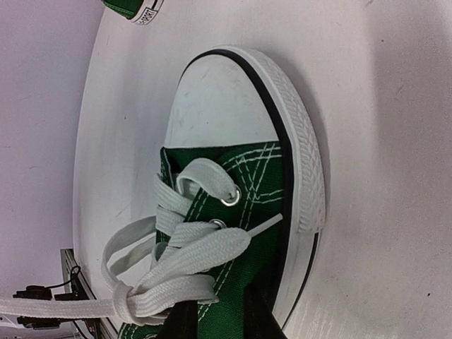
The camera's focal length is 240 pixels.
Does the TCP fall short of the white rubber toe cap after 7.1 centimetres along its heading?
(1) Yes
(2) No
(2)
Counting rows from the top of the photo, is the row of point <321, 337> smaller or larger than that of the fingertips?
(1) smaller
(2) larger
(2)
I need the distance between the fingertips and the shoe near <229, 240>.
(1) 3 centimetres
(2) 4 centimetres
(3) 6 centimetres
(1)
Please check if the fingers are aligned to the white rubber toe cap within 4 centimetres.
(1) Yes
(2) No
(2)
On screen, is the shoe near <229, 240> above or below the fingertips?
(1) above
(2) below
(1)
